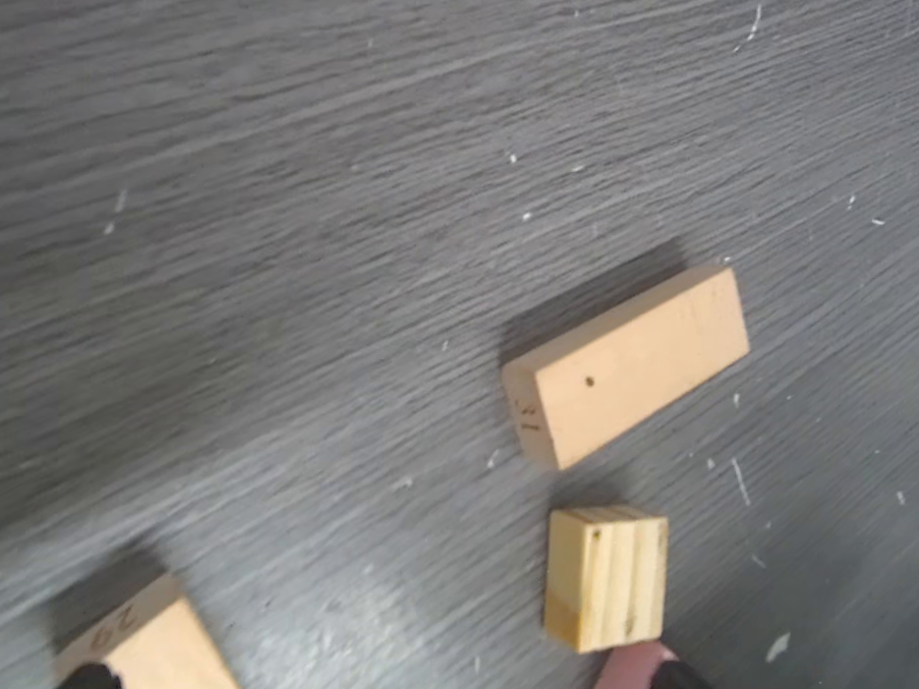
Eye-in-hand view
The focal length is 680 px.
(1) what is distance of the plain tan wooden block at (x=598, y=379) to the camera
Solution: 173 millimeters, roughly.
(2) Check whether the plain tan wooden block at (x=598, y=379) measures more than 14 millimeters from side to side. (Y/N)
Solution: Y
